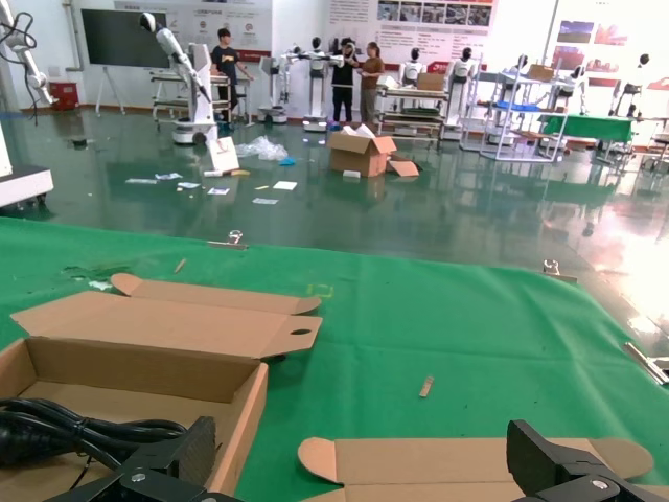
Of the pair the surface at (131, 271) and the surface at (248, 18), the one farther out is the surface at (248, 18).
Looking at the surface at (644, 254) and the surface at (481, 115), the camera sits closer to the surface at (644, 254).
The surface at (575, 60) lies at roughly 5.15 m from the camera.
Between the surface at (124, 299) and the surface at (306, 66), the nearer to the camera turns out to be the surface at (124, 299).
